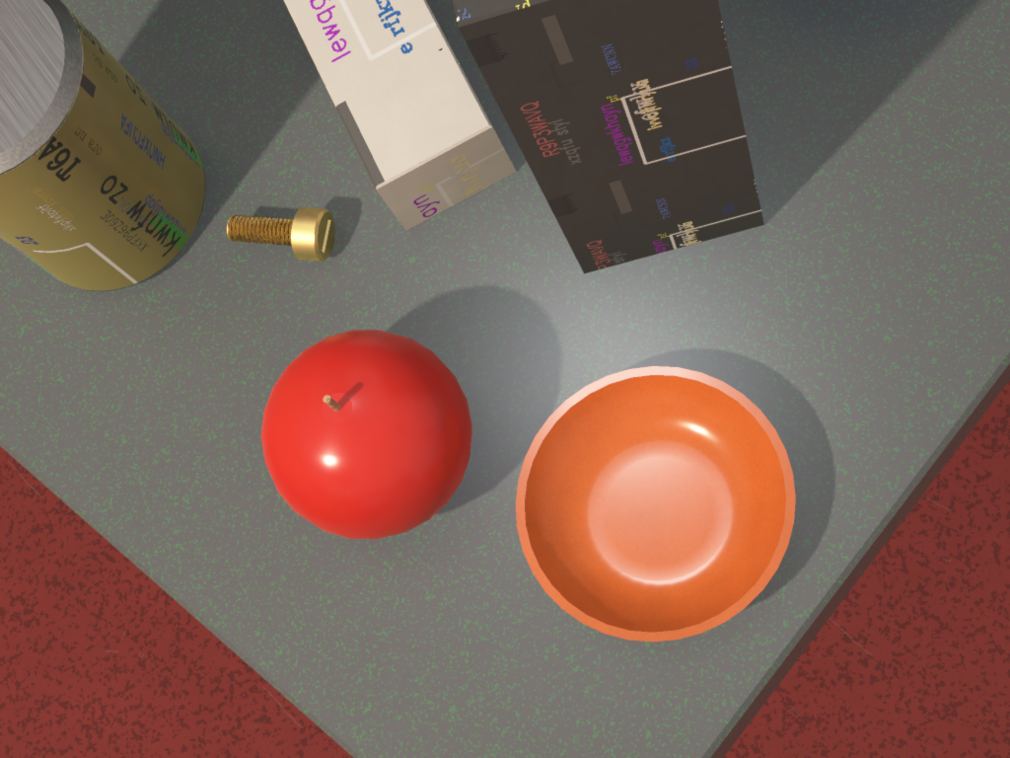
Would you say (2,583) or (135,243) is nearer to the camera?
(135,243)

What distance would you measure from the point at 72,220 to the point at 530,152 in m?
0.172

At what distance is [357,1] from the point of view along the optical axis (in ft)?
1.962

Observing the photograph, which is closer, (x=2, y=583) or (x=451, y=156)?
(x=451, y=156)

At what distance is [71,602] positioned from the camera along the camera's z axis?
4.183ft

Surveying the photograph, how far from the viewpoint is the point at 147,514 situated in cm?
60.1

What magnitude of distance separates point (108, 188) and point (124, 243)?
0.109 feet

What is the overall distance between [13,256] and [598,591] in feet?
0.878

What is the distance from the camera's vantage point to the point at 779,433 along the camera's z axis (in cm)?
55.9

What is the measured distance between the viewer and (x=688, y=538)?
55.1cm

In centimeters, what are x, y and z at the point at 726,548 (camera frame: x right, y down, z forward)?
(7.2, 5.5, 54.7)

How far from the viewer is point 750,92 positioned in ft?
1.959

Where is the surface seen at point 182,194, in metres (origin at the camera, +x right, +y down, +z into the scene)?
(-0.118, -0.067, 0.611)

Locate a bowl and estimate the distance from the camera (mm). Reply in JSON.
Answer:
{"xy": [655, 503], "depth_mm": 557}

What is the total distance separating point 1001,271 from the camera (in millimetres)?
558

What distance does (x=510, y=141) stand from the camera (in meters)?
0.613

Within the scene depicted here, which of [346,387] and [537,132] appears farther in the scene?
[346,387]

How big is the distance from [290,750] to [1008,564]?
51.9 centimetres
